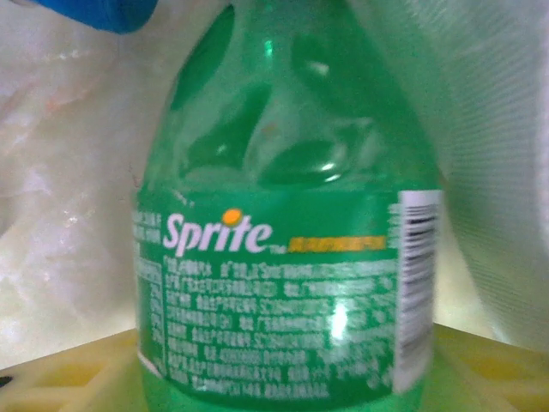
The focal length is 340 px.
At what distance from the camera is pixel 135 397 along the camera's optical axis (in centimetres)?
7.1

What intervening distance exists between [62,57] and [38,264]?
6.0 cm

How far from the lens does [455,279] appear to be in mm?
114

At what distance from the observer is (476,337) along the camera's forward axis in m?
0.075

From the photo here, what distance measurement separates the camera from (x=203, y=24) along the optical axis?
9.2cm

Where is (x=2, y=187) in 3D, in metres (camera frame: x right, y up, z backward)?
(-0.079, 0.005, -0.095)

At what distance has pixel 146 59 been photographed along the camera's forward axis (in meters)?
0.092

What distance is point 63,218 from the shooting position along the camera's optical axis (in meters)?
0.098

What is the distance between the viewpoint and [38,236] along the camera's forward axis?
0.098 metres

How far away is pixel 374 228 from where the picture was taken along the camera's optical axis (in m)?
0.058

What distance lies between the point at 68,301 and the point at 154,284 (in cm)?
5.9

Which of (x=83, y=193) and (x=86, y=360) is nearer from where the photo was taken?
(x=86, y=360)

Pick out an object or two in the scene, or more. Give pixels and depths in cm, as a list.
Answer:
- green Sprite bottle [283, 258]: 5.5 cm

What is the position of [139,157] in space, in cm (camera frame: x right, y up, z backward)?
(-4.0, 1.4, -9.7)

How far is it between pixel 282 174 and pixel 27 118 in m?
0.080

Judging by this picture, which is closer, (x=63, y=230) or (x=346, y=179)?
(x=346, y=179)
